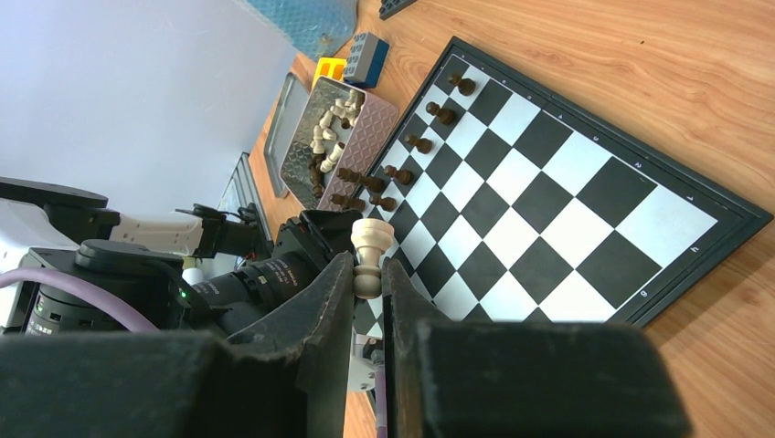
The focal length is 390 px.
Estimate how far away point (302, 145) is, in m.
0.629
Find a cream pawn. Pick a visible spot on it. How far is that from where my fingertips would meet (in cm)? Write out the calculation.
Where the fingertips would meet: at (367, 264), depth ≈ 14.9 cm
Cream pawn: at (370, 245), depth ≈ 14.2 cm
Forward = object depth - fingertip depth = 14.2 - 14.9 = -0.7 cm
Right of the fingertips ≈ 0.1 cm
Down from the fingertips ≈ -0.8 cm
Total distance = sqrt(forward^2 + right^2 + down^2) = sqrt((-0.7)^2 + 0.1^2 + (-0.8)^2) = 1.1 cm
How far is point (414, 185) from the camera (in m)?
0.405
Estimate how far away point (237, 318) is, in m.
0.245
